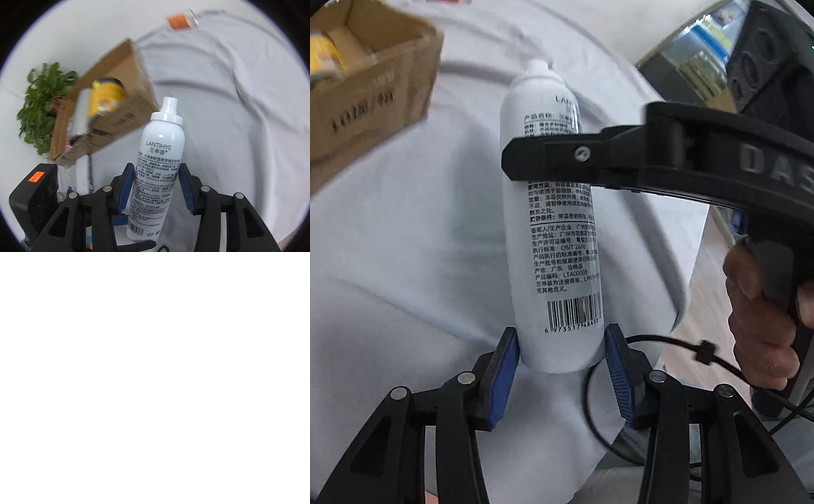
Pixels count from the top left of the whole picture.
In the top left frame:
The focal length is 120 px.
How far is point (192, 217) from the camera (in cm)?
13.8
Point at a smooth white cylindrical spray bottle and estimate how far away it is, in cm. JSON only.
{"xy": [160, 155], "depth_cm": 9.9}
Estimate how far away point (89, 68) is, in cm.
47.9
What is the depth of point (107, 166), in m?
0.25
